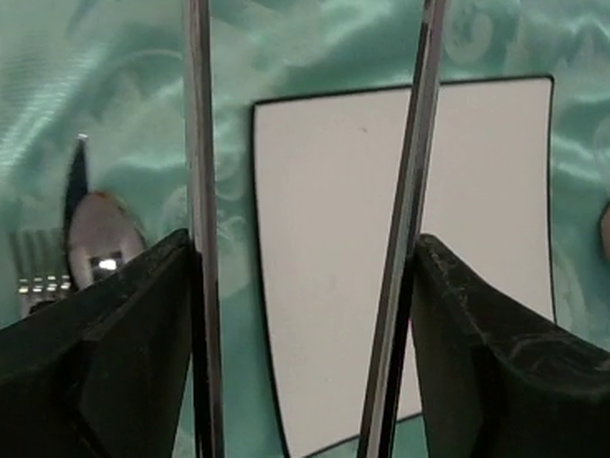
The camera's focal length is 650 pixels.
From the camera's point of view, is point 19,252 or point 20,438 farther away? Return JSON.

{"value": "point 19,252"}

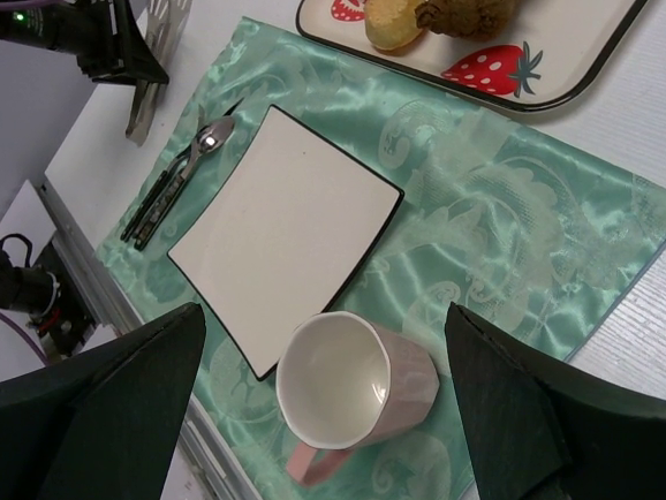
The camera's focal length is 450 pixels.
From the camera's point of view, is point 419,256 or point 63,103 farther away? Return JSON.

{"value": "point 63,103"}

